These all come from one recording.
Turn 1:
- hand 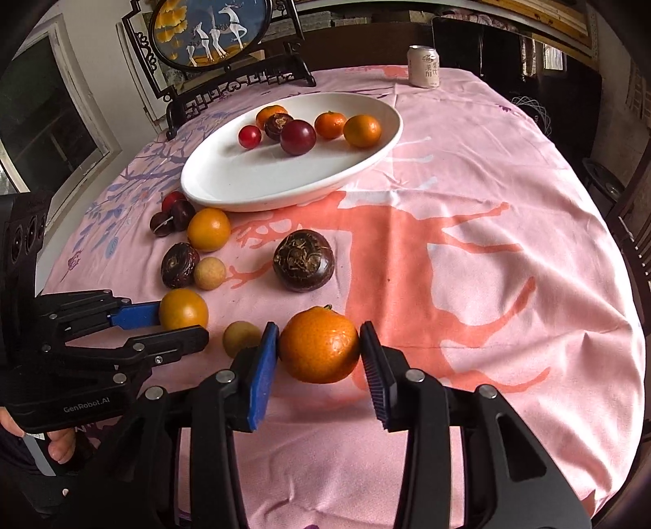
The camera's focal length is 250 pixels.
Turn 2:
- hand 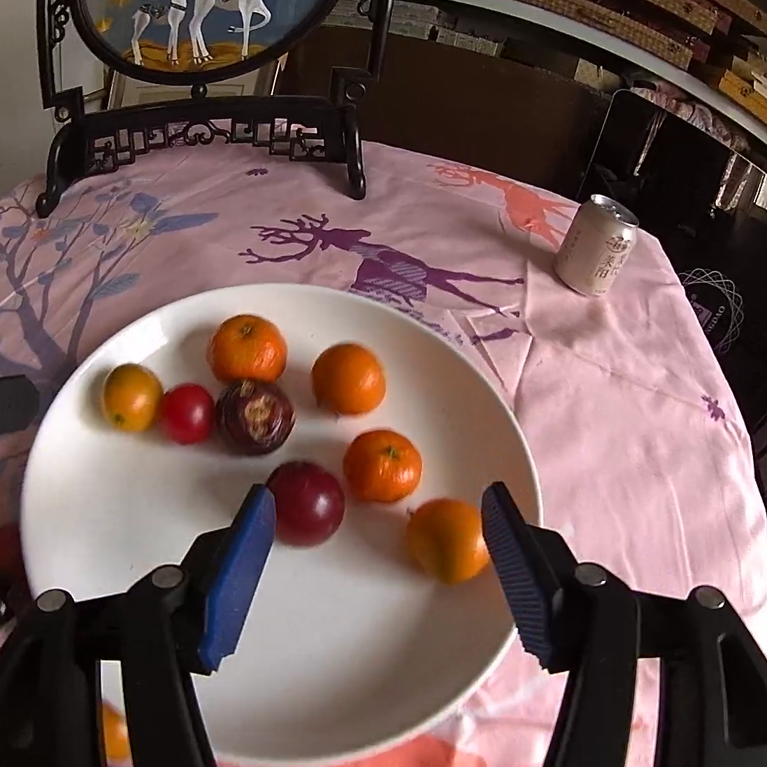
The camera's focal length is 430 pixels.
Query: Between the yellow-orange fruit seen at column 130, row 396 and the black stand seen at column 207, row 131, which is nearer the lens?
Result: the yellow-orange fruit
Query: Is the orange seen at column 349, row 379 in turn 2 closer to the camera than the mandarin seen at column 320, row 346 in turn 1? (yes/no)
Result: no
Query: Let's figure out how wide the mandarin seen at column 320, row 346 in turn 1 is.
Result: ~0.036 m
